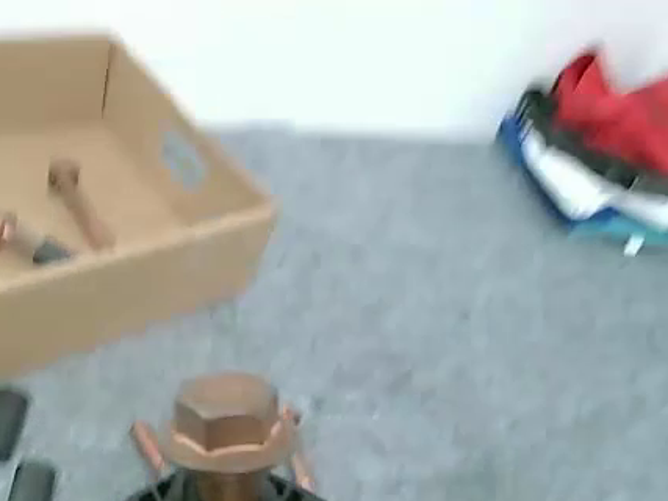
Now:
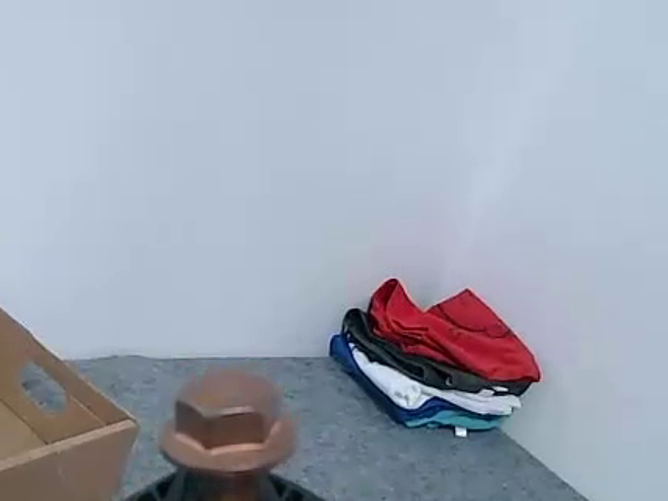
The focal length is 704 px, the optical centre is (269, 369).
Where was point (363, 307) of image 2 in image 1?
[545, 89]
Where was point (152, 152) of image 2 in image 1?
out of view
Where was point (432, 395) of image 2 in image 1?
[607, 204]
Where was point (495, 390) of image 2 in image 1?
out of view
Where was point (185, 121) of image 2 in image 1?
out of view
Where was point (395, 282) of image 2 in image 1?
[589, 59]
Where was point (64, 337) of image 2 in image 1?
[207, 102]
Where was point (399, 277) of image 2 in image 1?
[600, 48]
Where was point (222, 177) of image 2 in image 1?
out of view
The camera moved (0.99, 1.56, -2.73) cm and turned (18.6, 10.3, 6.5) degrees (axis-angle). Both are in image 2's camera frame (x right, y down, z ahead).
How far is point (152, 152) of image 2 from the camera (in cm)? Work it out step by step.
Same point in image 1: out of view, so can't triangulate
Estimated depth ≈ 56.2 cm
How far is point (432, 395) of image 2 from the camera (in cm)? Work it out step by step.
Same point in image 1: (607, 204)
Lens distortion: small
Corrected for the turn = (607, 204) rotated by (-18.6, -10.3, -6.5) degrees = (448, 412)
Disparity in y = 412 - 395 = 17 px
Pixels from centre = 412 - 369 = 43 px
Depth = (focal length × move down - pixels from centre × move ahead) / disparity = (704 × 1.56 - 43 × (-2.73)) / 17 = (1098.24 - (-117.39)) / 17 = 1215.63 / 17 = 71.5 cm
